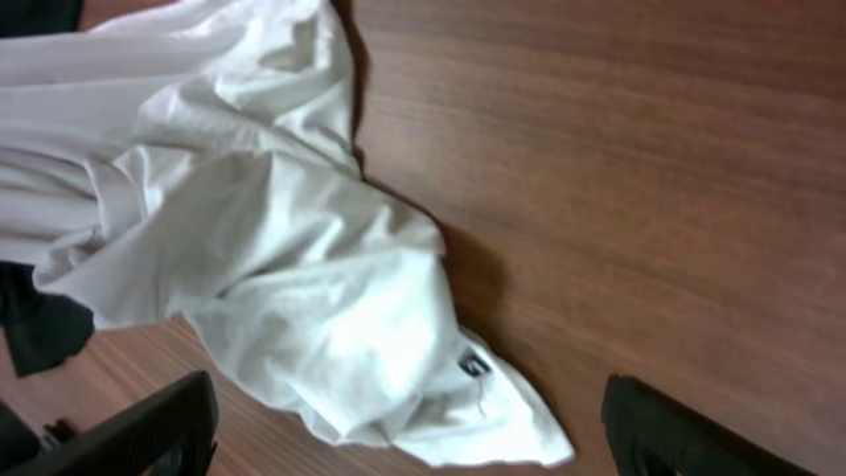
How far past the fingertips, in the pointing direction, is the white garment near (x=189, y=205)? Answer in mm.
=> 194 mm.
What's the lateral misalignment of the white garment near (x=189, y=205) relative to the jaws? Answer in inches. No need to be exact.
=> 6 in to the left.
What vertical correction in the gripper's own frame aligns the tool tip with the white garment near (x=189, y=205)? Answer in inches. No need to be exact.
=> 1 in down.
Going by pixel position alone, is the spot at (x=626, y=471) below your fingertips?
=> Yes.
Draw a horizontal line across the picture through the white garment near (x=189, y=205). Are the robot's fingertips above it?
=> No.
